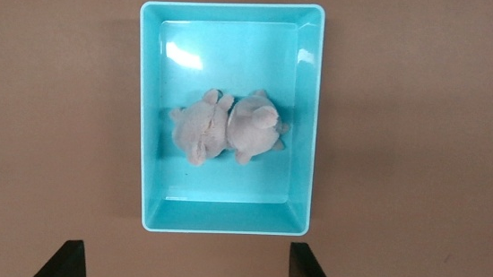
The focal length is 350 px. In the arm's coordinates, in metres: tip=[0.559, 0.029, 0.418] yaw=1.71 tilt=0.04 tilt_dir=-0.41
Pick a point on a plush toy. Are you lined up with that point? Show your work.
Plush toy: at (199, 134)
Going straight down, the gripper lands at: (207, 143)
Offset right in the image ≈ -0.012 m
Offset up in the image ≈ 0.014 m
Image right, in the arm's axes = (cos(yaw), sin(yaw)) = (cos(1.71), sin(1.71)) = (-0.139, 0.990)
Image up, in the arm's axes = (-sin(yaw), cos(yaw)) = (-0.990, -0.139)
Move = offset right × image right + offset up × image up = -0.012 × (-0.139, 0.990) + 0.014 × (-0.990, -0.139) = (-0.012, -0.014) m
Target = tip + move = (0.559, 0.029) + (-0.012, -0.014) = (0.547, 0.015) m
Distance to move = √((-0.012)² + (-0.014)²) = 0.018 m
Lined up (within 0.02 m)? 0.018 < 0.02, so yes
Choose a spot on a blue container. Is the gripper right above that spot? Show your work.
Blue container: at (233, 48)
Going straight down, the gripper lands at: (207, 143)
Offset right in the image ≈ 0.043 m
Offset up in the image ≈ 0.141 m
Image right, in the arm's axes = (cos(yaw), sin(yaw)) = (cos(1.71), sin(1.71)) = (-0.139, 0.990)
Image up, in the arm's axes = (-sin(yaw), cos(yaw)) = (-0.990, -0.139)
Move = offset right × image right + offset up × image up = 0.043 × (-0.139, 0.990) + 0.141 × (-0.990, -0.139) = (-0.146, 0.023) m
Target = tip + move = (0.559, 0.029) + (-0.146, 0.023) = (0.413, 0.052) m
Distance to move = √((-0.146)² + 0.023²) = 0.148 m
Lined up (within 0.02 m)? 0.148 ≥ 0.02, so no
